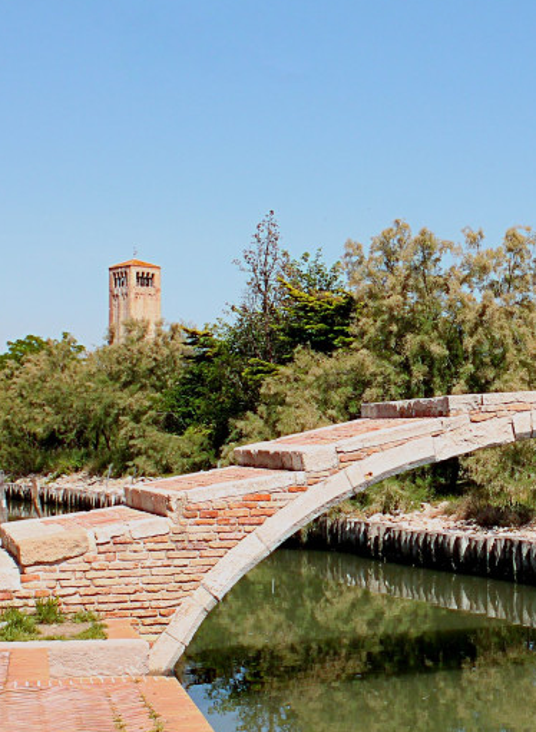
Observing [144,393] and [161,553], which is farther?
[144,393]

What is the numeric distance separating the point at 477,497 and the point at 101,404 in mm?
16299

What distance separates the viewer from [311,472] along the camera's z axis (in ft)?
28.0

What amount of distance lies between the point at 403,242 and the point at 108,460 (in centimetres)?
1469

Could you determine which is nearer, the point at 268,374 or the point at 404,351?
the point at 404,351

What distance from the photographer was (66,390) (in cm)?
3312

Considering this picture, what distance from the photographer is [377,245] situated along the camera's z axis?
849 inches

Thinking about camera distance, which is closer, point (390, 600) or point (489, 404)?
point (489, 404)

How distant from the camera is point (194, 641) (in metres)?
11.9

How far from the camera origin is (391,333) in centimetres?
2069

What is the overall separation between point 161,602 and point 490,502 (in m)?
10.8

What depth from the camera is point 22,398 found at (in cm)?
3458

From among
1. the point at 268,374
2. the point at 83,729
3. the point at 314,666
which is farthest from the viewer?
the point at 268,374

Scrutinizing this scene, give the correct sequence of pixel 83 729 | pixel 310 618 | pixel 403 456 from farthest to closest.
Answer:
pixel 310 618
pixel 403 456
pixel 83 729

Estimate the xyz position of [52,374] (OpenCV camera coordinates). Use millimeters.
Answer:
(-7547, 301, 34685)

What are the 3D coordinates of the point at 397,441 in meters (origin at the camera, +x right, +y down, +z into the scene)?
(1.17, 0.69, 8.95)

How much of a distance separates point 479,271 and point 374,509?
17.6ft

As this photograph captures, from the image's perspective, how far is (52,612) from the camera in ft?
24.3

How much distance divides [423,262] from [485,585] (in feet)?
26.2

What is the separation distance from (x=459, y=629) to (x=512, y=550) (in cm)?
275

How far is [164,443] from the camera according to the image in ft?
89.6

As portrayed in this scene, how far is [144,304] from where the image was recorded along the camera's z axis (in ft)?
218

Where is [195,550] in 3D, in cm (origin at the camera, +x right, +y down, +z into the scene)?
(-59, 151, 809)
